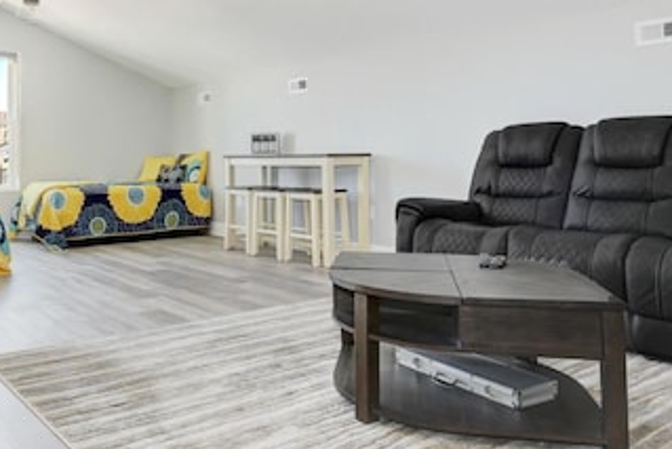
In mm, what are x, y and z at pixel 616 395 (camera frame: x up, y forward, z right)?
(-455, 1984, 751)

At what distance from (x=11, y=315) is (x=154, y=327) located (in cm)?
89

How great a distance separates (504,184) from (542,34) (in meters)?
1.11

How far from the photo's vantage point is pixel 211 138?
288 inches

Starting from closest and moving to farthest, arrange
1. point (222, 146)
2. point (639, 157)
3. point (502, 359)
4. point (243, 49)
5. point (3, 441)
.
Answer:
1. point (3, 441)
2. point (502, 359)
3. point (639, 157)
4. point (243, 49)
5. point (222, 146)

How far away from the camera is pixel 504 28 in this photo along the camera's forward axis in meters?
4.52

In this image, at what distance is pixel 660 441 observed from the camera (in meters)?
2.13

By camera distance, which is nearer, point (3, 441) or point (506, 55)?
point (3, 441)

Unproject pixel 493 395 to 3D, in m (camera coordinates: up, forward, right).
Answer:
(-0.52, 2.18, 0.47)

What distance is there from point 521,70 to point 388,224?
1.60m

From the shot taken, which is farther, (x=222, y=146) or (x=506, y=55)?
(x=222, y=146)

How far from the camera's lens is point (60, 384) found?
7.82 ft

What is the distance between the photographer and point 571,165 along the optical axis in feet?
12.5

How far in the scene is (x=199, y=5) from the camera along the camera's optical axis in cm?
527

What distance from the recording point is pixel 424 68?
5.01 metres

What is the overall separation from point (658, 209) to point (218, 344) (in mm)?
2203

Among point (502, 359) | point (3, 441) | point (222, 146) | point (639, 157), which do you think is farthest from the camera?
point (222, 146)

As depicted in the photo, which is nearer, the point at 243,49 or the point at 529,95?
the point at 529,95

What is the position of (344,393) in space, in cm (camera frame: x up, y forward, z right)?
(-57, 233, 1)

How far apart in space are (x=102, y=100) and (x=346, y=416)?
6366 mm

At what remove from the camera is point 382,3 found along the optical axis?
4570 millimetres

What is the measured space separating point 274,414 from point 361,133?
12.0ft

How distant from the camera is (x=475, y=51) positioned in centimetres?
470
